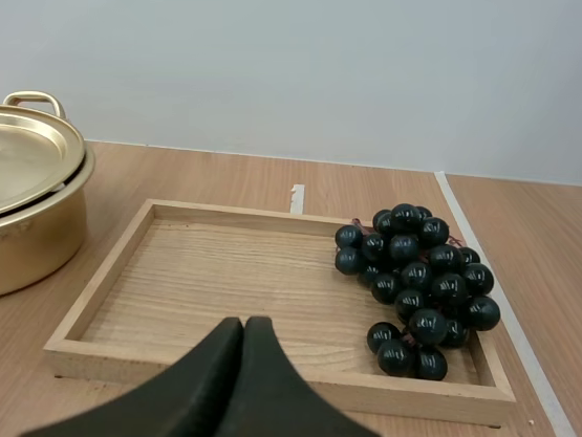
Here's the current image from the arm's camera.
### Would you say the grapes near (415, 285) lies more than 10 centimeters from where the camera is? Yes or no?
yes

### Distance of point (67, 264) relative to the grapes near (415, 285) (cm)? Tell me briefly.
I get 26.0 centimeters.

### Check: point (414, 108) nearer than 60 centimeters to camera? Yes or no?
yes

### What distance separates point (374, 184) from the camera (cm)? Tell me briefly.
It's 45.3 centimeters away.

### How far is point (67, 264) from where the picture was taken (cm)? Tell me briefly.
It's about 31.5 centimeters away.

